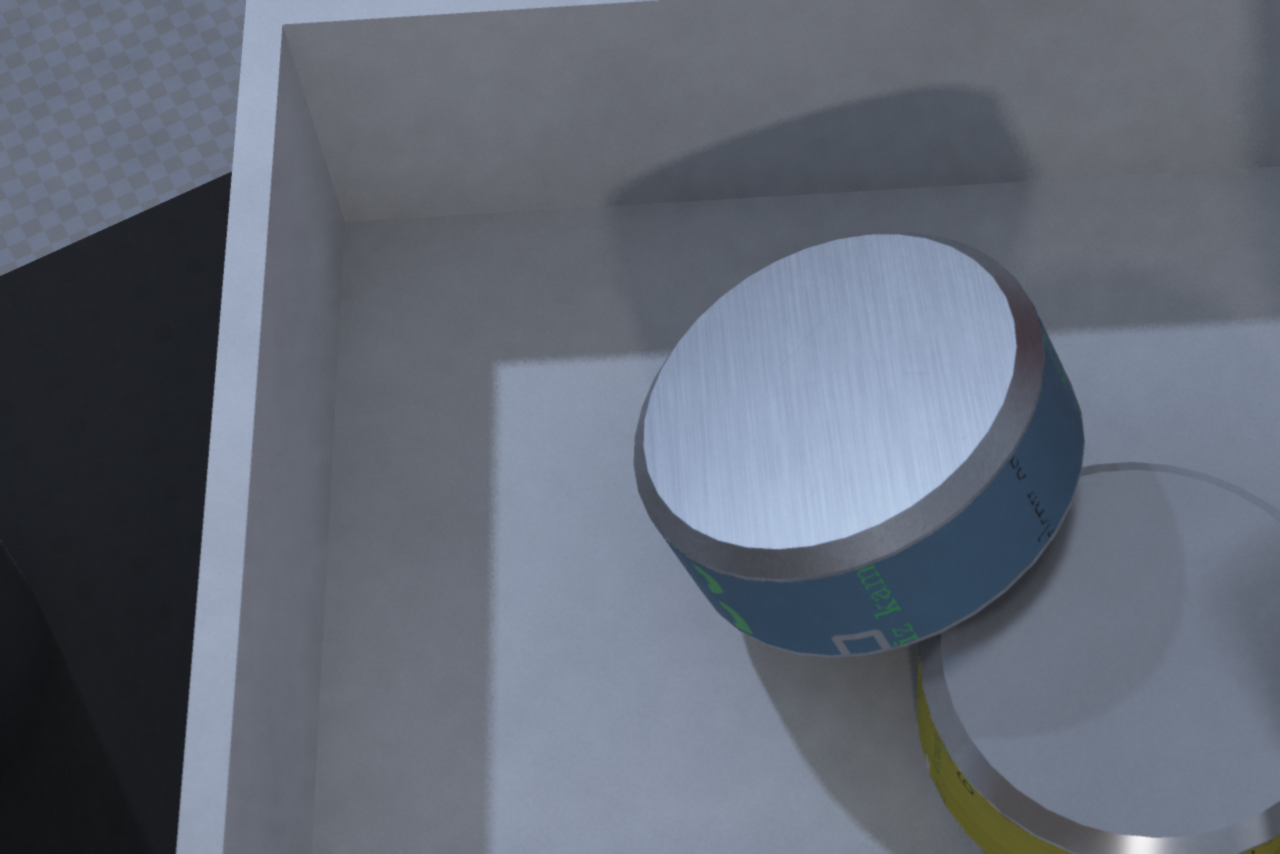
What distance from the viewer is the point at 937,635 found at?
476mm

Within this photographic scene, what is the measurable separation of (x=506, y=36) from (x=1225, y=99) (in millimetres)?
159

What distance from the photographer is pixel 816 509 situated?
459 mm

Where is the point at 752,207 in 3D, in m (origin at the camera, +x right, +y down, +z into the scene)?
(0.026, -0.051, 0.571)

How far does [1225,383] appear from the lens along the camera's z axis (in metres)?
0.538

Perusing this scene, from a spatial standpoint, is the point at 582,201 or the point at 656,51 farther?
the point at 582,201

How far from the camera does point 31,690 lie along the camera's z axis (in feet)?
1.703

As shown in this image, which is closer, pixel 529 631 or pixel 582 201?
pixel 529 631

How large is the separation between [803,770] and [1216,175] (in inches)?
6.83

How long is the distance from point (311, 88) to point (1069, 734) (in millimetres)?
213

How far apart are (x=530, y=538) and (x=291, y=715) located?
71 mm

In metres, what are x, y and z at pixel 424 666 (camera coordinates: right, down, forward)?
(-0.045, 0.050, 0.519)

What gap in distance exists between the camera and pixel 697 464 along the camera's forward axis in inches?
18.86

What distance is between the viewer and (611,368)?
55.2 centimetres

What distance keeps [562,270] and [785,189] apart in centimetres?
5.5

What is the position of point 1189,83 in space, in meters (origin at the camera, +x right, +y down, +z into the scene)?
(0.120, -0.075, 0.538)

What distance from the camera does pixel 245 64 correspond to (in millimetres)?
511

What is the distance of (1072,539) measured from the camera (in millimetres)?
483

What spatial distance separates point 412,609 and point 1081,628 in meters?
0.143

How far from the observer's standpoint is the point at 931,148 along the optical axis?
0.557 metres
